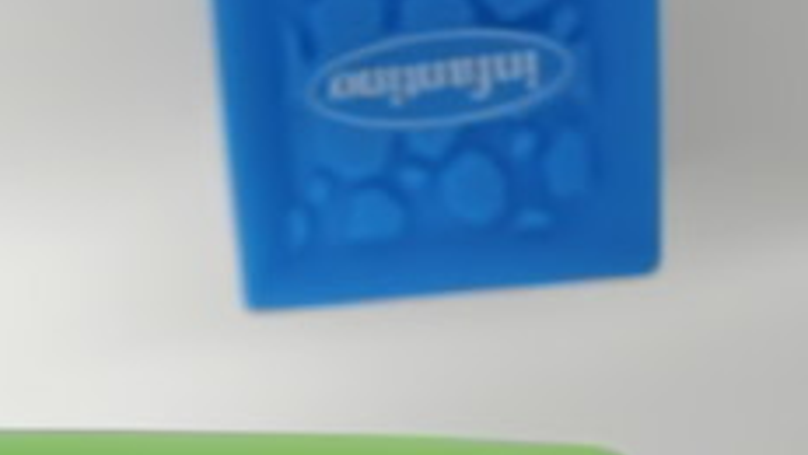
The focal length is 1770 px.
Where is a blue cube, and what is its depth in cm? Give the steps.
Pixel: (438, 15)
Opposite edges: (225, 89), (654, 48)
Size in pixels = √((654 − 225)² + (89 − 48)²) = 431 px
True size ≈ 5.3 cm
Depth = focal length × true size / size in pixels = 1770 × 5.3 / 431 = 21.8 cm
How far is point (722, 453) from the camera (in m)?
0.286
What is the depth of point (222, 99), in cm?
22.4
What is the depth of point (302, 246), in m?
0.229
